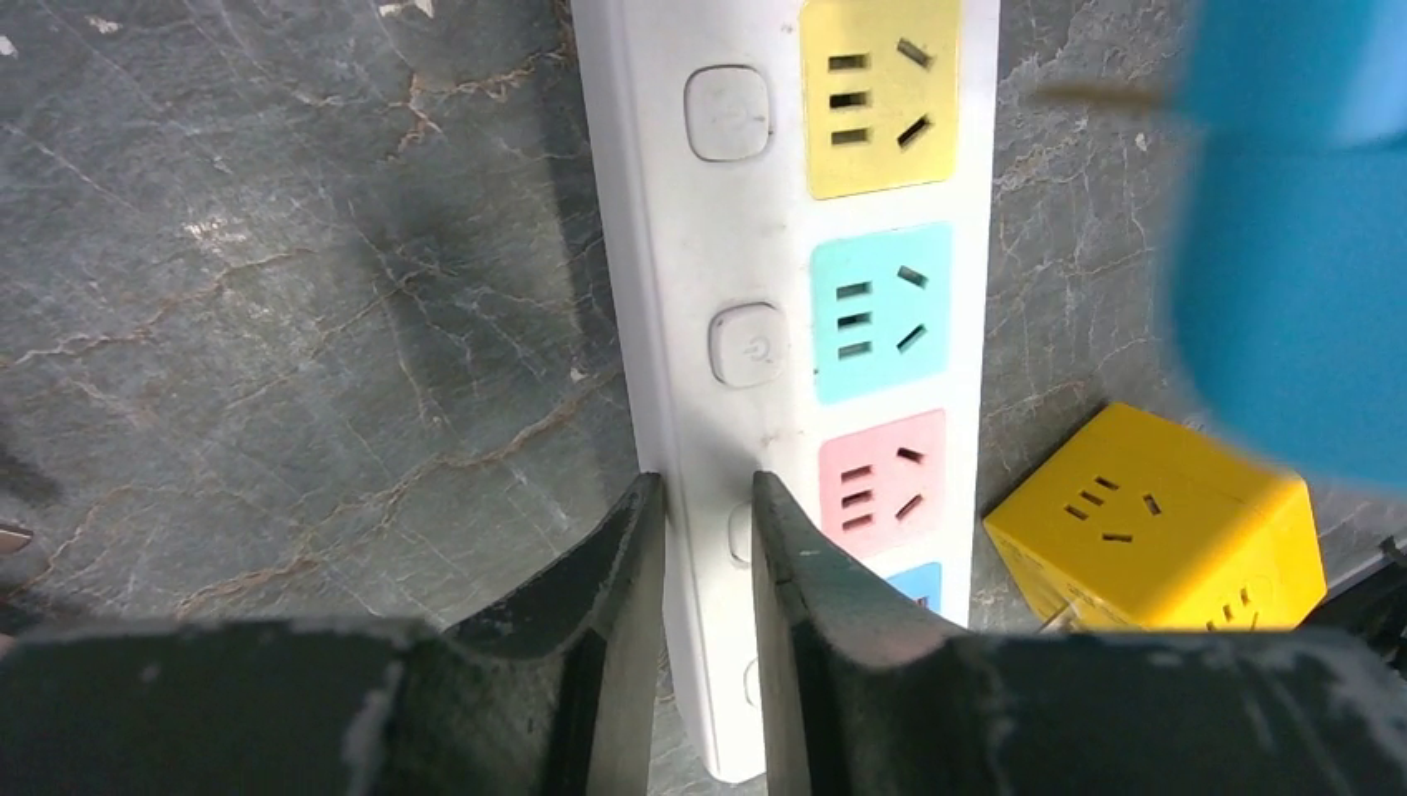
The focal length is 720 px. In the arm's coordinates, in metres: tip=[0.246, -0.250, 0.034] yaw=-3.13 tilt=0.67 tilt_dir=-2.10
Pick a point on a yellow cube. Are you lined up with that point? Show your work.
Yellow cube: at (1155, 531)
Spot straight below the gripper: (705, 490)
Gap right in the picture ≈ 0.122 m
Gap up in the picture ≈ -0.028 m
Picture right, in the arm's axes = (cos(yaw), sin(yaw)) = (cos(-3.13), sin(-3.13)) = (-1.000, -0.012)
Picture up, in the arm's axes = (-sin(yaw), cos(yaw)) = (0.012, -1.000)
Move = gap right × picture right + gap up × picture up = 0.122 × (-1.000, -0.012) + (-0.028) × (0.012, -1.000) = (-0.122, 0.027) m
New position = tip + move = (0.246, -0.250) + (-0.122, 0.027) = (0.124, -0.223) m
Distance to move = √((-0.122)² + 0.027²) = 0.125 m
Lined up (within 0.02 m)? 0.125 ≥ 0.02, so no
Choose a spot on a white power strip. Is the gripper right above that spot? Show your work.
White power strip: at (803, 344)
Spot straight below the gripper: (705, 490)
Gap right in the picture ≈ 0.019 m
Gap up in the picture ≈ 0.031 m
Picture right, in the arm's axes = (cos(yaw), sin(yaw)) = (cos(-3.13), sin(-3.13)) = (-1.000, -0.012)
Picture up, in the arm's axes = (-sin(yaw), cos(yaw)) = (0.012, -1.000)
Move = gap right × picture right + gap up × picture up = 0.019 × (-1.000, -0.012) + 0.031 × (0.012, -1.000) = (-0.019, -0.031) m
New position = tip + move = (0.246, -0.250) + (-0.019, -0.031) = (0.227, -0.281) m
Distance to move = √((-0.019)² + (-0.031)²) = 0.036 m
Lined up (within 0.02 m)? 0.036 ≥ 0.02, so no
